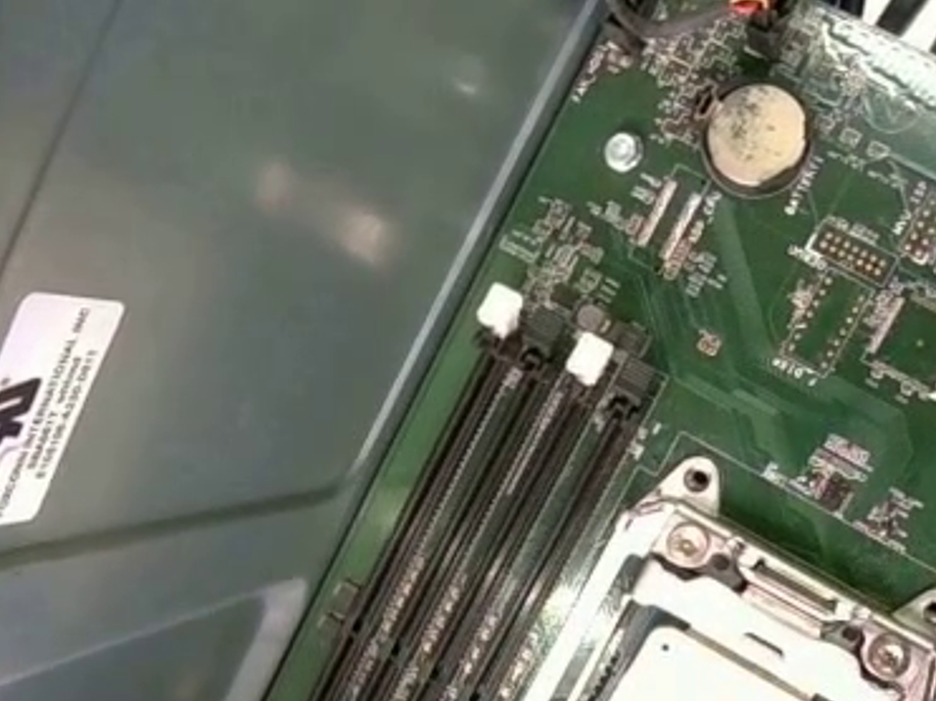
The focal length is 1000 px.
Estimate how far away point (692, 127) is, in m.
0.20
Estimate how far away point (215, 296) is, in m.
0.14
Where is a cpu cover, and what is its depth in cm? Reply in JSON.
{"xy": [798, 573], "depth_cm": 20.4}
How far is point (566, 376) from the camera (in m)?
0.20
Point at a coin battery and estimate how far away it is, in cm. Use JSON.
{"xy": [753, 137], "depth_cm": 19.7}
